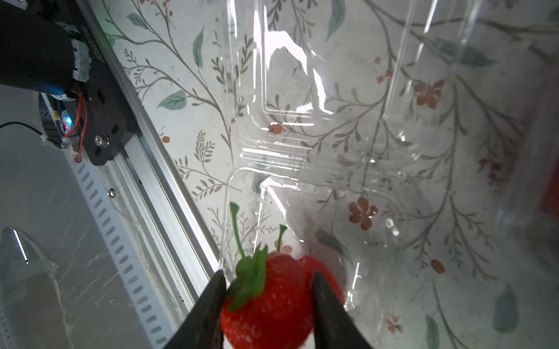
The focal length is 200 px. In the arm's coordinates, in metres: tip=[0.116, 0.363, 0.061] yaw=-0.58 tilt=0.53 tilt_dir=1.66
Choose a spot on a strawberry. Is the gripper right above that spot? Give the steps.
Strawberry: at (272, 305)
Where the gripper would land: (272, 283)
Error right in the image ≈ 0.006 m
Error up in the image ≈ 0.003 m
Image right, in the arm's axes = (cos(yaw), sin(yaw)) = (cos(-0.58), sin(-0.58)) = (0.836, -0.548)
Image up, in the arm's axes = (-sin(yaw), cos(yaw)) = (0.548, 0.836)
Move = error right × image right + error up × image up = 0.006 × (0.836, -0.548) + 0.003 × (0.548, 0.836) = (0.007, -0.001) m
New position = tip + move = (0.116, 0.363) + (0.007, -0.001) = (0.123, 0.362) m
Length of the move = √(0.007² + (-0.001)²) = 0.007 m
Lined up (within 0.02 m)? 0.007 < 0.02, so yes
